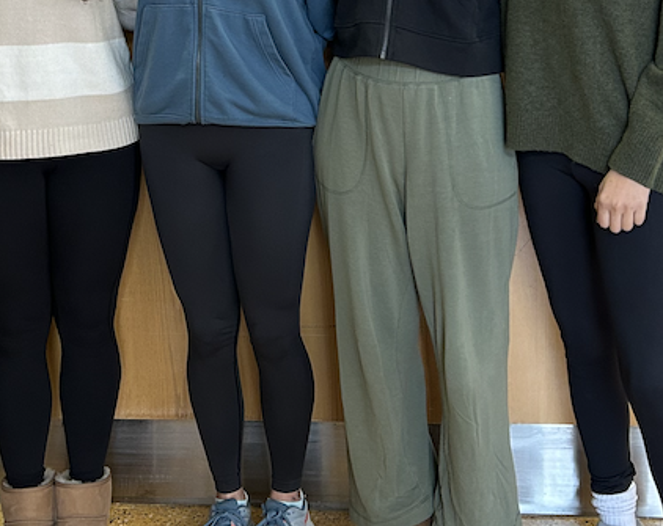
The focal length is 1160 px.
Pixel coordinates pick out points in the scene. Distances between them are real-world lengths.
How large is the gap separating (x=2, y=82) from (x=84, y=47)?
16 cm

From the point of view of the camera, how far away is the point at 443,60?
2.03m

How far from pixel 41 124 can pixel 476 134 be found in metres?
0.78

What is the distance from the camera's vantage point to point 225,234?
86.6 inches

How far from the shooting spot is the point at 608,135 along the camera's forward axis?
198 centimetres

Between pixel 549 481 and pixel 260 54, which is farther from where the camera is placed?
pixel 549 481

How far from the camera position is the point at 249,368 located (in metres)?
2.60

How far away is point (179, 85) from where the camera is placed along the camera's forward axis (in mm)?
2061

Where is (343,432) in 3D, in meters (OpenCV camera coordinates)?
(0.02, 0.37, 2.63)

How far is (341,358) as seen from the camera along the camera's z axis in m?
2.26

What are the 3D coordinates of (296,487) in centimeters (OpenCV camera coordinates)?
(-7, 45, 240)

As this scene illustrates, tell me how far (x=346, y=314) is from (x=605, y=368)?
49cm

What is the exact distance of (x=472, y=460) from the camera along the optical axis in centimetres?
221

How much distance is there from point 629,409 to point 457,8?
3.22 ft

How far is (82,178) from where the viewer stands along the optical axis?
2.15 meters

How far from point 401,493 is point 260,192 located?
2.11ft

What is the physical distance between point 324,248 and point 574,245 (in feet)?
1.94

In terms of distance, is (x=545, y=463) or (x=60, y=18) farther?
(x=545, y=463)

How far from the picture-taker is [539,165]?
209 centimetres

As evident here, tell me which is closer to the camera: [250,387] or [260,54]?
[260,54]

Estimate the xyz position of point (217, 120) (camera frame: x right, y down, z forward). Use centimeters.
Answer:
(-20, -26, 207)
